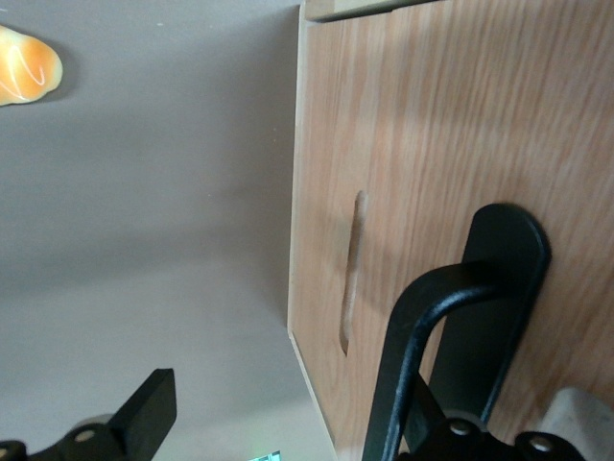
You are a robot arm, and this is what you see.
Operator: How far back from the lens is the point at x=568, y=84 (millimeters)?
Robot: 96 millimeters
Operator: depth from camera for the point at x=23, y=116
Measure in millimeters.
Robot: 276 millimeters
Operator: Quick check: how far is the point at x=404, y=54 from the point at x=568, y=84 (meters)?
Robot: 0.086 meters
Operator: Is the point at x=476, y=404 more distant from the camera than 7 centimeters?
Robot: yes
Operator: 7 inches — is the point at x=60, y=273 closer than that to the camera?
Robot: no
